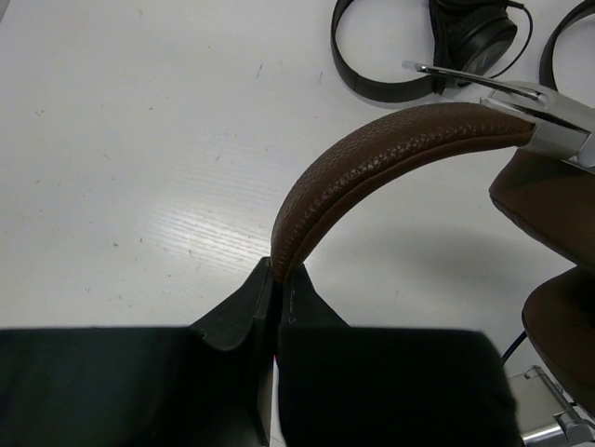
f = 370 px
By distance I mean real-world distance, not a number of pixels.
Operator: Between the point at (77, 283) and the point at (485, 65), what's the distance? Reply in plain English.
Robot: The distance of the point at (77, 283) from the point at (485, 65) is about 0.442 meters.
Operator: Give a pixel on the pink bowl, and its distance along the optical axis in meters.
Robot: No pink bowl in view, so I can't say.
